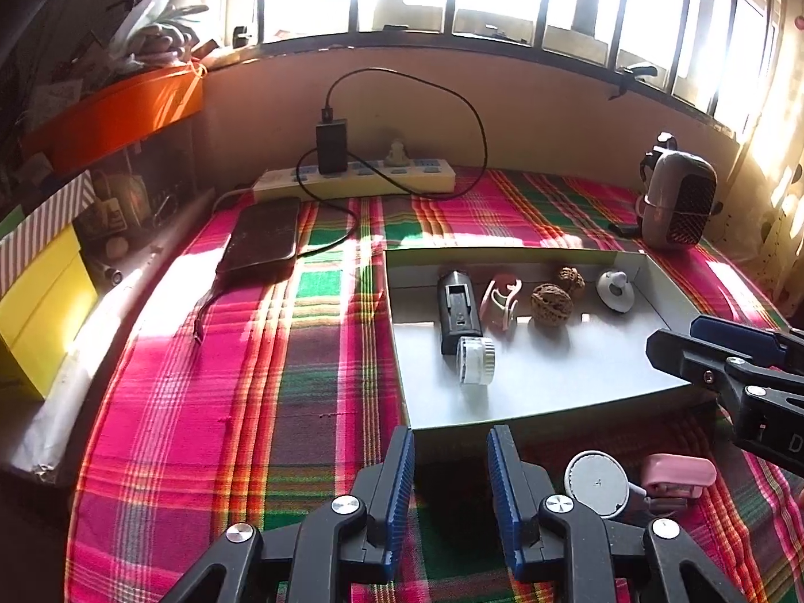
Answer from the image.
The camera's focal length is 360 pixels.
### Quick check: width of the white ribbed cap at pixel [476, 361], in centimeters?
2.1 centimeters

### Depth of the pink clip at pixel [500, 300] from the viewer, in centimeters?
25.2 centimeters

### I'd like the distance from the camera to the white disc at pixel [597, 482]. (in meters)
0.140 meters

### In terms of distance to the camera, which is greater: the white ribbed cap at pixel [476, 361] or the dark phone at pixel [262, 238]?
the dark phone

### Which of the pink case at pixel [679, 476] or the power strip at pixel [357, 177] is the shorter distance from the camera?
the pink case

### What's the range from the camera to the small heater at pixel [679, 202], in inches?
13.0 inches

